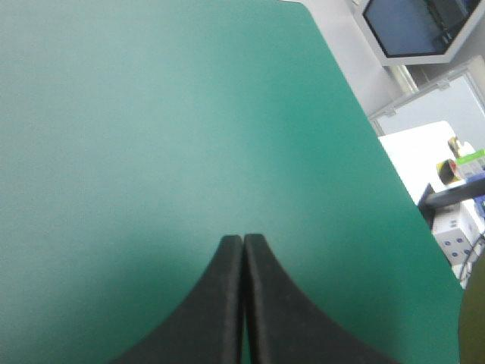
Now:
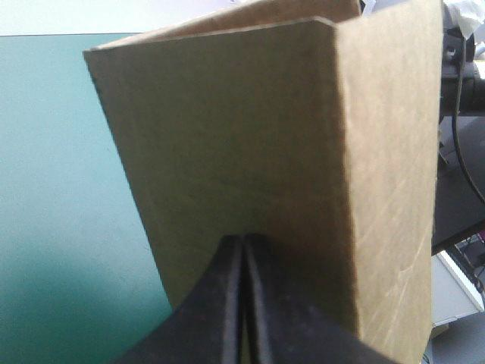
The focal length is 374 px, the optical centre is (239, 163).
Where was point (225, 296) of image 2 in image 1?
on the gripper
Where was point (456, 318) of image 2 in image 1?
out of view
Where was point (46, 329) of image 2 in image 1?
hidden
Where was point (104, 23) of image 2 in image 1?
out of view
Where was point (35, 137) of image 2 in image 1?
[212, 92]
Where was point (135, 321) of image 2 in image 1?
hidden
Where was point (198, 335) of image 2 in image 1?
on the gripper
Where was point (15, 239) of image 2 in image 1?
[200, 185]
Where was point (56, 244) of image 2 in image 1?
[229, 197]
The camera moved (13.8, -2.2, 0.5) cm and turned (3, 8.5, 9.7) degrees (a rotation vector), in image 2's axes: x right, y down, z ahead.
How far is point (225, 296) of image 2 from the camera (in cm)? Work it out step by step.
In image 1: it moves with the camera, so can't triangulate
Depth by eye ≈ 8.1 cm
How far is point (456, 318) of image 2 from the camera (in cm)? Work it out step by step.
In image 1: out of view, so can't triangulate
Depth by eye ≈ 199.4 cm
